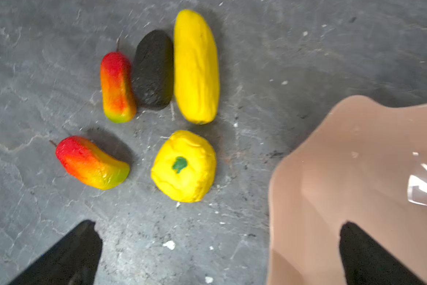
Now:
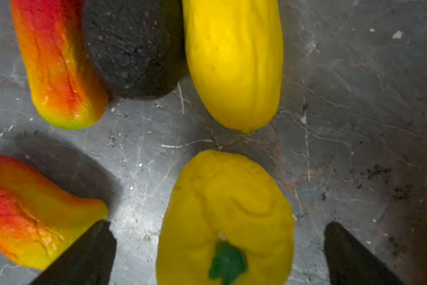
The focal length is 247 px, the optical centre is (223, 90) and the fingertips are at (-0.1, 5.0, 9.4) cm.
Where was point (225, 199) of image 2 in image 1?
[182, 141]
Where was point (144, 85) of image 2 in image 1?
[154, 98]
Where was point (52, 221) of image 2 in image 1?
[105, 162]
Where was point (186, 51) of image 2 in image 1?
[174, 87]
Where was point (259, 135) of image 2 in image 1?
[212, 132]
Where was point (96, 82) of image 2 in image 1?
[132, 100]
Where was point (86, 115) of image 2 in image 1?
[126, 114]
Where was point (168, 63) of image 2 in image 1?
[165, 91]
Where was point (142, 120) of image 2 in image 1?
[151, 123]
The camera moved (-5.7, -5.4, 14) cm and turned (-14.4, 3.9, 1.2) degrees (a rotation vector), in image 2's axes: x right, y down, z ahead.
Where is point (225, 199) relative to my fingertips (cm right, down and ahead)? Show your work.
Same point in image 1: (182, 141)
Lens distortion: small
Without the rotation = (182, 141) rotated by (14.4, -3.9, -1.2) degrees = (166, 79)
Shift in y = 79 - 199 = -120 px
Pixels from centre = 79 - 90 = -11 px
Depth = (focal length · move down - pixels from centre · move ahead) / shift = (247 · (-5.4) - (-11) · 14) / (-120) = (-1333.8 - (-154)) / (-120) = -1179.8 / (-120) = 9.8 cm
Right of the camera ≈ 0.1 cm
Down from the camera ≈ 4.1 cm
Offset = (right, down, depth) - fingertips = (0.1, 4.1, 9.8) - (-0.1, 5.0, 9.4) = (0.2, -0.9, 0.4) cm
Between the fingers? maybe
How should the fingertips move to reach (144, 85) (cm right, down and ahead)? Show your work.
Same point in image 1: (154, 98)
Lens distortion: small
Without the rotation = (154, 98) rotated by (14.4, -3.9, -1.2) degrees = (133, 36)
Shift in y = 36 - 85 = -49 px
Pixels from centre = 36 - 90 = -54 px
Depth = (focal length · move down - pixels from centre · move ahead) / shift = (247 · (-5.4) - (-54) · 14) / (-49) = (-1333.8 - (-756)) / (-49) = -577.8 / (-49) = 11.8 cm
Right of the camera = (x - centre x) · depth / focal length = (144 - 223) · 11.8 / 247 = -3.8 cm
Down from the camera = (y - centre y) · depth / focal length = (85 - 90) · 11.8 / 247 = -0.2 cm
Offset = (right, down, depth) - fingertips = (-3.8, -0.2, 11.8) - (-0.1, 5.0, 9.4) = (-3.7, -5.2, 2.4) cm
Between the fingers? no
